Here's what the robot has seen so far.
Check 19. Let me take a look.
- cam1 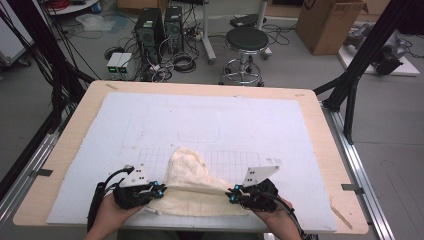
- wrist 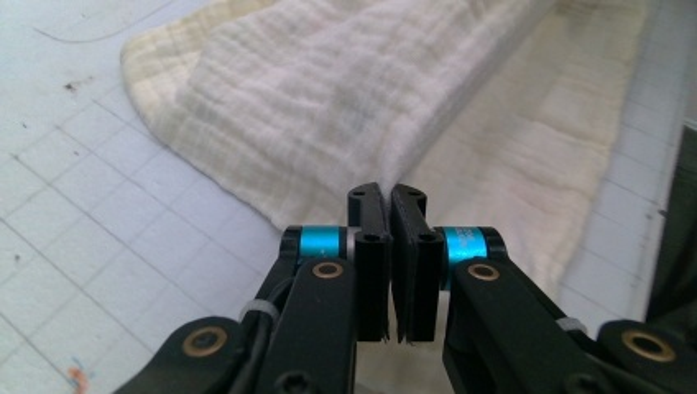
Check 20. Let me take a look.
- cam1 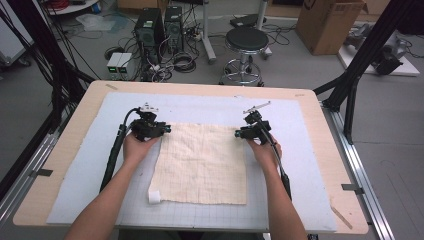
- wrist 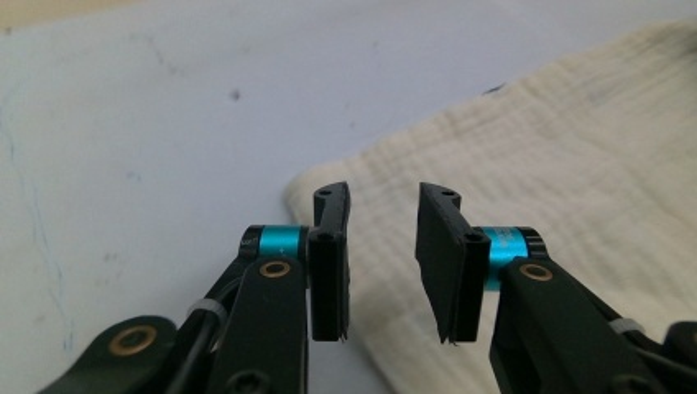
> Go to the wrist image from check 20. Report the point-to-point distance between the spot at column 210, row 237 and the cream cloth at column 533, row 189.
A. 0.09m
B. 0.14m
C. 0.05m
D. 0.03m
B
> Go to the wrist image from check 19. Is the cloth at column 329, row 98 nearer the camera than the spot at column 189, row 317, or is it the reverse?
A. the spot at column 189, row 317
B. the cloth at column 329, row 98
A
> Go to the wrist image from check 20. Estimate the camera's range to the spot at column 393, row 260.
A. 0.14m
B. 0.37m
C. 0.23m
A
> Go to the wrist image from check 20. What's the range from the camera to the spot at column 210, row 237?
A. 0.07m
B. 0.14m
B
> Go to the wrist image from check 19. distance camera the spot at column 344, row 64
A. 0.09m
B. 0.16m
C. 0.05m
B
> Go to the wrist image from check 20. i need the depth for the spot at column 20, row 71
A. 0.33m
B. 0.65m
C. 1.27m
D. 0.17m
D
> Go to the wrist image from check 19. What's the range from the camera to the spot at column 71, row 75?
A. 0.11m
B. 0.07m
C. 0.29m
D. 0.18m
D
